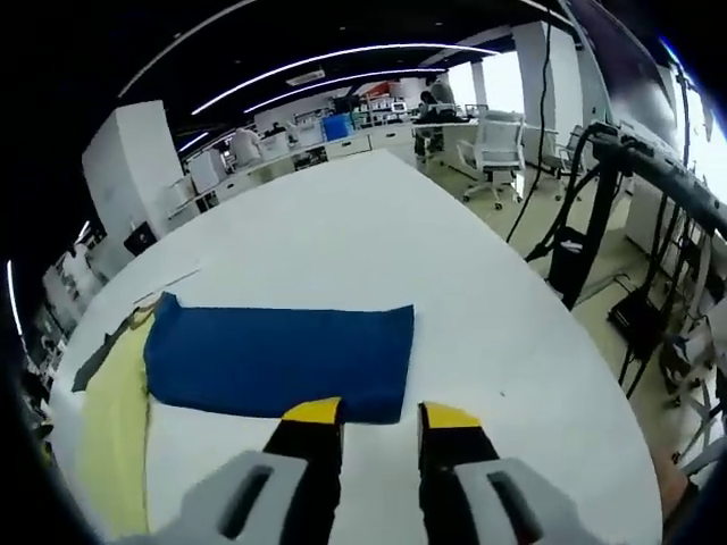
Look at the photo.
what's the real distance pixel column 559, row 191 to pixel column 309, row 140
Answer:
9.3 feet
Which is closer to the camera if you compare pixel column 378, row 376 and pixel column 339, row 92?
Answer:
pixel column 378, row 376
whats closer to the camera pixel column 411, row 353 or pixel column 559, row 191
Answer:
pixel column 411, row 353
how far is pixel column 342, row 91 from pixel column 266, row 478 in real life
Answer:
22.7 feet
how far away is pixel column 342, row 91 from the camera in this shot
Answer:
15.0 feet
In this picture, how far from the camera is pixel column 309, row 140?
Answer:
6.2 feet
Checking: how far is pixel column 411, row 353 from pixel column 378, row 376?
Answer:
0.1 feet
